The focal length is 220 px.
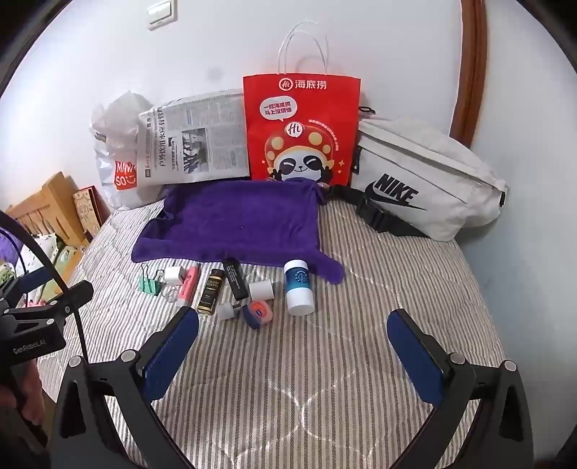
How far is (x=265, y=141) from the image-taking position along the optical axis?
434mm

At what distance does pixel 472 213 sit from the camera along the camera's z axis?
1.019ft

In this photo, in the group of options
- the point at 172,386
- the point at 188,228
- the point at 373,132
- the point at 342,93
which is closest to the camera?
the point at 172,386

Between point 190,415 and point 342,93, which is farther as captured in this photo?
point 342,93

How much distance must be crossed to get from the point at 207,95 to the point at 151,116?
14.9 centimetres

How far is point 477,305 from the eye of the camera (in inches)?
11.30

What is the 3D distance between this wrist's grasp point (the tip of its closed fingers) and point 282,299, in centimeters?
19.3

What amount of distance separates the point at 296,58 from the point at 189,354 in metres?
0.592

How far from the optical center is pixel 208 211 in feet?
1.510

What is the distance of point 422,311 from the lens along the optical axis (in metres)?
0.292

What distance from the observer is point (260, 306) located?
28.9 centimetres

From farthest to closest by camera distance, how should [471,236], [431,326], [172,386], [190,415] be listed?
[471,236], [431,326], [172,386], [190,415]

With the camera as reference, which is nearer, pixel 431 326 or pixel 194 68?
pixel 431 326

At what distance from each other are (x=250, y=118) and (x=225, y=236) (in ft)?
0.814

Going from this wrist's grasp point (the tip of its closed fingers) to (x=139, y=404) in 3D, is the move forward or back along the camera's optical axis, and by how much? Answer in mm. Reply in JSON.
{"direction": "back", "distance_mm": 90}

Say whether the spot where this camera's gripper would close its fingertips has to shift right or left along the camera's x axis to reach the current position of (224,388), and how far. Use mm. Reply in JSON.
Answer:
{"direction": "left", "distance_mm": 85}

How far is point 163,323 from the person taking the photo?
0.919 ft

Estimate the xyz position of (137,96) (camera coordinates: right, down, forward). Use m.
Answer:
(-0.434, -0.414, 0.400)

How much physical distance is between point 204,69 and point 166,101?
14.1 centimetres

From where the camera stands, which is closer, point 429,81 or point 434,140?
point 434,140

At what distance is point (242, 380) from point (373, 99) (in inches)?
23.96

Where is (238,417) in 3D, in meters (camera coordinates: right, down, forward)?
(-0.064, 0.202, 0.196)

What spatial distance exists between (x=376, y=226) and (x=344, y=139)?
0.191 meters

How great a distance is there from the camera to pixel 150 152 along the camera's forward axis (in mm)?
397

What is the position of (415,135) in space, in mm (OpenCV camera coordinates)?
(235, -207, 341)

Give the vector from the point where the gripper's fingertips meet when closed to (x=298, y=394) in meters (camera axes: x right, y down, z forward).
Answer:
(0.005, 0.141, 0.090)

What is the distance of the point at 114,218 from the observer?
1.550 feet
